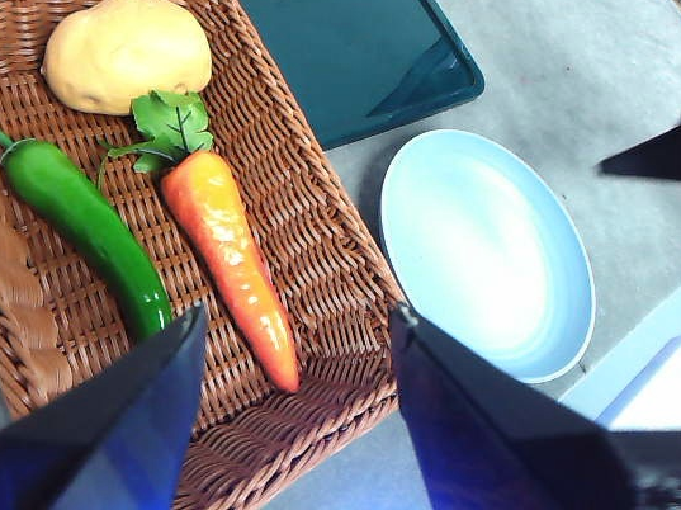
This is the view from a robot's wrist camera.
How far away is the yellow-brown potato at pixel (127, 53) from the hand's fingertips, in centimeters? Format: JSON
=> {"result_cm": 22.0}
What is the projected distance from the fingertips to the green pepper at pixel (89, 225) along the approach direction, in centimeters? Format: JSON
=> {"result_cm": 14.6}
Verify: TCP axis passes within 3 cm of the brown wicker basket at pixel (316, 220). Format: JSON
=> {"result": false}
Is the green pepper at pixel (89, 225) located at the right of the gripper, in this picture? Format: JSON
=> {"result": false}
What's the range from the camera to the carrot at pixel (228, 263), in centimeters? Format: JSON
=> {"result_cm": 30.7}
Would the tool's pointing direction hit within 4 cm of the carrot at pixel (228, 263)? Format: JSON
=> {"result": false}
